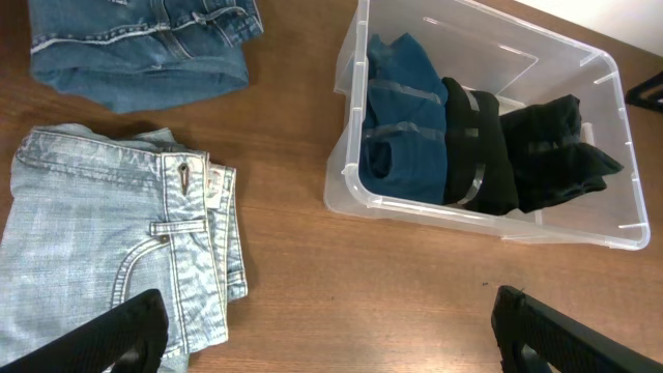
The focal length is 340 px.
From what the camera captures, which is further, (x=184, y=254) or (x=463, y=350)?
(x=463, y=350)

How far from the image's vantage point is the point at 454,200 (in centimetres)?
43.4

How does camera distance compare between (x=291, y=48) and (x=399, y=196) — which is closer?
(x=399, y=196)

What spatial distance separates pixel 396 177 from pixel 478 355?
266mm

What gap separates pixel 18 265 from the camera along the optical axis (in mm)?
275

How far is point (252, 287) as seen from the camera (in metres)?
0.368

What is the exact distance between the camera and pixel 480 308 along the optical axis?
0.454 m

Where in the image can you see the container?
(477, 224)

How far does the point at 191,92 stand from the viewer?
378 millimetres

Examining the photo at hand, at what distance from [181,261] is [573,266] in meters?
0.569

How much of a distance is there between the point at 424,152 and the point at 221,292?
26.7 cm

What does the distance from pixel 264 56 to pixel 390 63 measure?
0.167 metres

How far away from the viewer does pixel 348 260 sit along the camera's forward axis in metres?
0.412

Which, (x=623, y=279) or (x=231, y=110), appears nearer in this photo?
(x=231, y=110)

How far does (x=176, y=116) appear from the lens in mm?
390

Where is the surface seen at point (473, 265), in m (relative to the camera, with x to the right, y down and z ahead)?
(0.198, 0.110, 0.469)

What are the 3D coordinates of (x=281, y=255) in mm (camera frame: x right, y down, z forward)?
(-59, 78, 387)

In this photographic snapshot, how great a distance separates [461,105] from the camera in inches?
18.05
